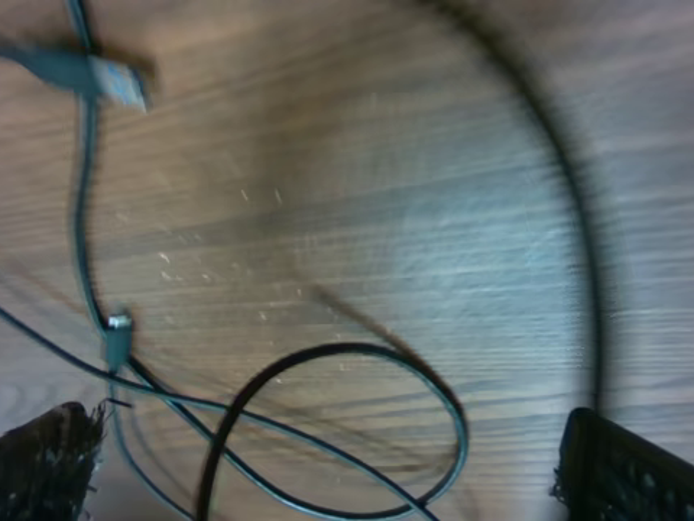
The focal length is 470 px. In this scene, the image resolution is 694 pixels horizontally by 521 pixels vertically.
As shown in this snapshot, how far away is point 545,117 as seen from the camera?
131 millimetres

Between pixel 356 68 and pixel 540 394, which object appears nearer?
pixel 356 68

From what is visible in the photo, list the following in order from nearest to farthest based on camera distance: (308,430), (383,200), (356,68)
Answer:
(356,68) → (383,200) → (308,430)

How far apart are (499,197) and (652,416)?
113 millimetres

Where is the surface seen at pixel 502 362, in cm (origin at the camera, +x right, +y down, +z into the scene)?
(6.1, 4.0, 18.7)

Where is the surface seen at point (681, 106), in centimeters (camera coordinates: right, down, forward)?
(8.6, -4.0, 12.1)

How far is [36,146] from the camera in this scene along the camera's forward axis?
179mm

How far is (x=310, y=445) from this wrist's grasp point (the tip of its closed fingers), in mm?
172

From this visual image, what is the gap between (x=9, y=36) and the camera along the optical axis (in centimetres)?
15.4

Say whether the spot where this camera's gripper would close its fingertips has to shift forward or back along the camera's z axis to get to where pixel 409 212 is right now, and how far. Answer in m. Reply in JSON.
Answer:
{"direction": "forward", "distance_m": 0.063}

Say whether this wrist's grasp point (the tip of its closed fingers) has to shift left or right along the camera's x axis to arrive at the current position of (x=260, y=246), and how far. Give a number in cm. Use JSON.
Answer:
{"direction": "left", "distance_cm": 3.1}

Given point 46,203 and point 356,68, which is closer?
point 356,68

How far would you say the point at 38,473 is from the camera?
76mm

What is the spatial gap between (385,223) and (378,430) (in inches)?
4.65

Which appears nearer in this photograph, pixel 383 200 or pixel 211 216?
pixel 383 200

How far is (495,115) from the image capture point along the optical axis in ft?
0.437

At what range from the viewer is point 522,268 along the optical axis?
160mm

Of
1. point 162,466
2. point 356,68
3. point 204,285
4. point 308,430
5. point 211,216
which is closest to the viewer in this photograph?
point 356,68

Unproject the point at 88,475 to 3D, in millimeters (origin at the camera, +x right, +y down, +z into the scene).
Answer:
(-53, 44, 94)

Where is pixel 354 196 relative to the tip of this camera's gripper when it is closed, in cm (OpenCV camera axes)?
(0.5, -5.6, 6.4)

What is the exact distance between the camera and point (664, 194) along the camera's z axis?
0.135m

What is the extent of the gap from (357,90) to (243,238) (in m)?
0.073

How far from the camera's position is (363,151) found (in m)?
0.149

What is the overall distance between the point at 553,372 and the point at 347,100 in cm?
12.8

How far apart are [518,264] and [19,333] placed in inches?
10.51

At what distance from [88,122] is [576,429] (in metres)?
0.177

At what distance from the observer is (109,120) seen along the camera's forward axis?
0.164 meters
